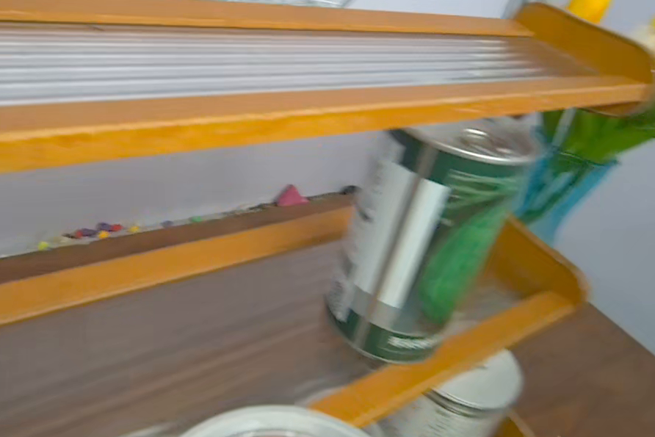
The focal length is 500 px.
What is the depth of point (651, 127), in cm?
42.6
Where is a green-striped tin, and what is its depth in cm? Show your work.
Pixel: (435, 203)
Endpoints: (356, 197), (485, 259)
Size in the image = sqrt((485 - 356)^2 + (259 - 197)^2) = 143 px
Real size ≈ 6.8 cm
Distance from the camera = focal length * real size / size in the image = 500 * 6.8 / 143 = 23.8 cm
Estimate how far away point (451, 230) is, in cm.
22.8
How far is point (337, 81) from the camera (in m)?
0.198
